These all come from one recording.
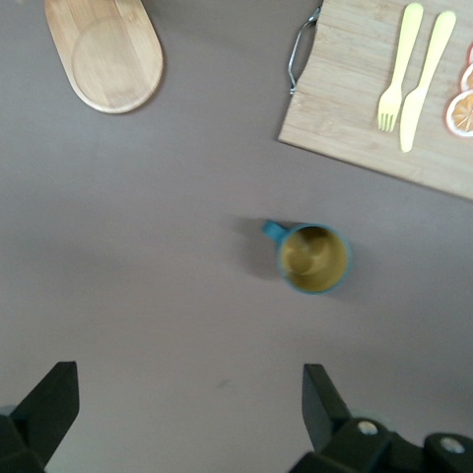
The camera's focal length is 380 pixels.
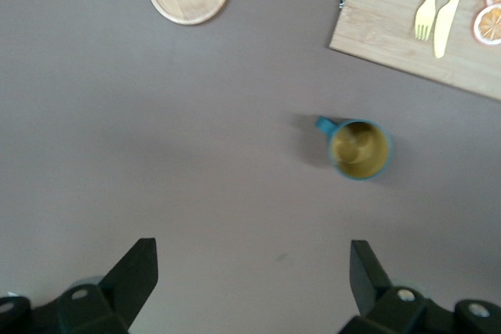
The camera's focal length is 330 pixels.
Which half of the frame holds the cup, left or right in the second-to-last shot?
right
